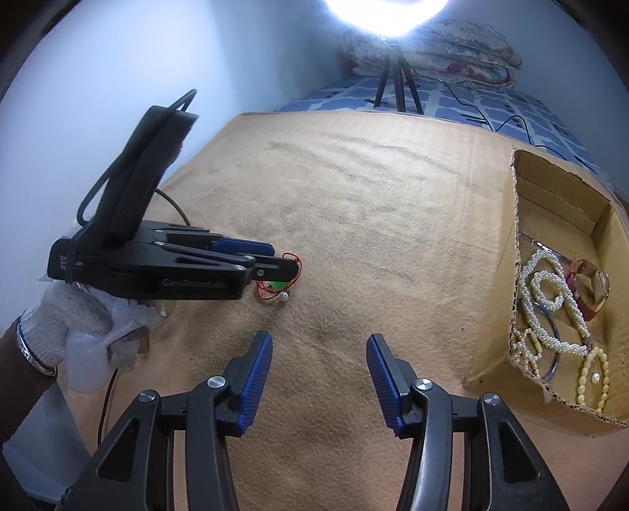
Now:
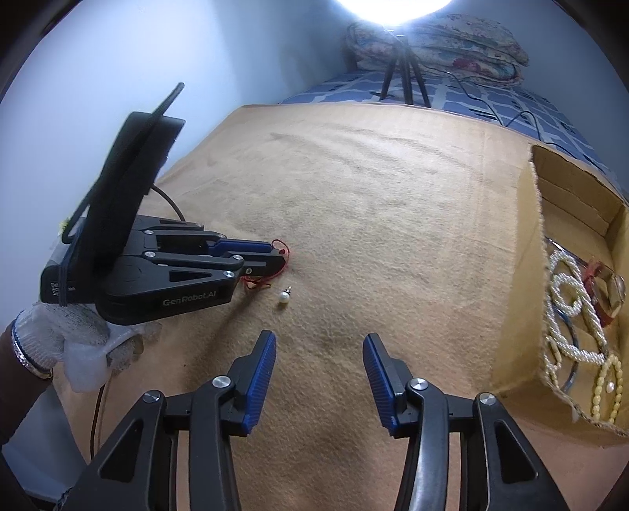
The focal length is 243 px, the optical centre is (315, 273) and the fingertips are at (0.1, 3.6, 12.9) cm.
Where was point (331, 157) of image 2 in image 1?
[327, 165]
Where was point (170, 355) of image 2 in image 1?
[178, 351]
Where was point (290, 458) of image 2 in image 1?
[289, 440]
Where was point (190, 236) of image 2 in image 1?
[197, 235]
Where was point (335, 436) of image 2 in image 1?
[330, 418]
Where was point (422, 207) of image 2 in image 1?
[410, 212]
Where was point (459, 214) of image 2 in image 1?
[445, 218]
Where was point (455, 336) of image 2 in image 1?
[437, 329]
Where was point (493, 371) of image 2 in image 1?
[474, 360]
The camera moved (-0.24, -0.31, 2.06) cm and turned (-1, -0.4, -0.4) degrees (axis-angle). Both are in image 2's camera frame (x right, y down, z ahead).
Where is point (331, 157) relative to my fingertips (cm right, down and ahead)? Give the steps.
Same point in image 1: (327, 165)
Lens distortion: small
Without the rotation = (327, 165) rotated by (1, 0.4, 0.4) degrees = (330, 160)
Parallax in y = 160 - 157 = 3 px, too small to triangulate
Depth by eye ≈ 28.9 cm
Right of the camera ≈ 2.1 cm
Down from the camera ≈ -15.1 cm
From the fingertips = (right, down, depth) - fingertips = (2.1, -15.1, 28.9) - (0.1, 3.6, 12.9) = (2.0, -18.7, 16.0) cm
Would closing now pinch that exact spot? no
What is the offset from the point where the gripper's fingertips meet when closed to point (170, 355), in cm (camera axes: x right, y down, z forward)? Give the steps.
Same point in image 1: (178, 351)
Lens distortion: too large to triangulate
Depth by eye ≈ 17.5 cm
Right of the camera ≈ -12.6 cm
Down from the camera ≈ 7.2 cm
From the fingertips = (right, down, depth) - fingertips = (-12.6, 7.2, 17.5) - (0.1, 3.6, 12.9) = (-12.7, 3.6, 4.6) cm
Would closing now pinch that exact spot? no
